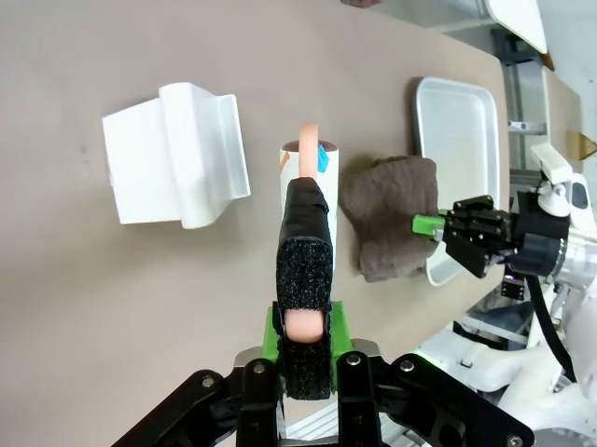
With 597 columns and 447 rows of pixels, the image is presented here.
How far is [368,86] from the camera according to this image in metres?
0.443

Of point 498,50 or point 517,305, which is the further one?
point 498,50

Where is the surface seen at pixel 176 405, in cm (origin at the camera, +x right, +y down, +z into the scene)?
(-3.9, 5.0, 8.8)

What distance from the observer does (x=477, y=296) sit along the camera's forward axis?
0.765 metres

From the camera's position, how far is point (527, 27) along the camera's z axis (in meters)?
0.855

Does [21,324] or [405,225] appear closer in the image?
[21,324]

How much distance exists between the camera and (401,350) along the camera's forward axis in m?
0.604

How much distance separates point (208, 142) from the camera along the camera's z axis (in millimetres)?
265

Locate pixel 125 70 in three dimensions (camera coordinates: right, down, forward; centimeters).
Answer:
(-17.4, -16.5, 26.5)

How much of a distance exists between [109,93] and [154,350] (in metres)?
0.271

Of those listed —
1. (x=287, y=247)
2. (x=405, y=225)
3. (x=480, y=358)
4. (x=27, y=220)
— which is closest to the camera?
(x=287, y=247)

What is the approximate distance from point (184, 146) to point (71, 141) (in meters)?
0.131

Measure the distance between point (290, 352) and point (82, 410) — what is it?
0.332 metres

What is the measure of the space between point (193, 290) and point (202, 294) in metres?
0.013

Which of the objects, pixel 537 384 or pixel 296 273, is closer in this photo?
pixel 296 273

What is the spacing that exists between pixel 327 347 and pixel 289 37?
1.225ft

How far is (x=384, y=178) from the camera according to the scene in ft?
1.244

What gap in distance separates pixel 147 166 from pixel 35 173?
116 mm

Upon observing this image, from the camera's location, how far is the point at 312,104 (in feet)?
1.298

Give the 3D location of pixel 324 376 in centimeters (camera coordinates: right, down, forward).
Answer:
(0.7, 5.2, 12.2)

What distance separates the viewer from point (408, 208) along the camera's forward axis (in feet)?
1.257

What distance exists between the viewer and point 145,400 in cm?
33.4

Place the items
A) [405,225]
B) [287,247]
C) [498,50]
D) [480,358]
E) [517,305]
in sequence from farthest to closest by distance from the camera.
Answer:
1. [498,50]
2. [517,305]
3. [480,358]
4. [405,225]
5. [287,247]
